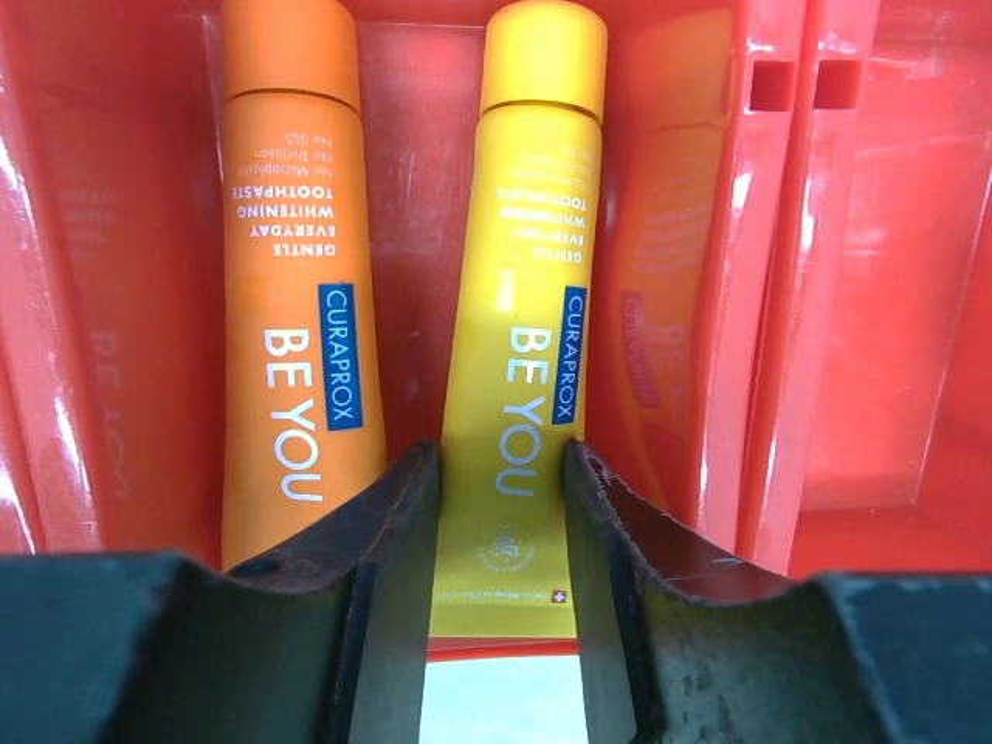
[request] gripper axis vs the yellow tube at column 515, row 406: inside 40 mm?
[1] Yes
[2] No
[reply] 1
